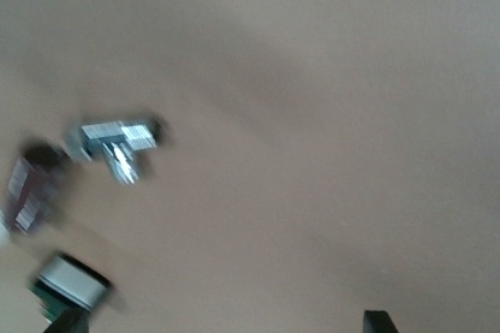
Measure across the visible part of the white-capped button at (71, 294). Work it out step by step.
Actual size ~ 5.0 cm
Opposite edges: (41, 269), (93, 312)
Size in pixels = sqrt((93 - 41)**2 + (312 - 269)**2) = 67 px
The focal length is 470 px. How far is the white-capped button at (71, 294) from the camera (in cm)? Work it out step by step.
Distance = focal length * actual size / size in pixels = 470 * 5.0 / 67 = 35.1 cm
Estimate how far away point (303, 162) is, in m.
0.28
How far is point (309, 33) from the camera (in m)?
0.25
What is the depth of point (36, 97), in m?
0.30
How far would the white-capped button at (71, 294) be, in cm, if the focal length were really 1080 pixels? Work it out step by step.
Distance = focal length * actual size / size in pixels = 1080 * 5.0 / 67 = 80.6 cm
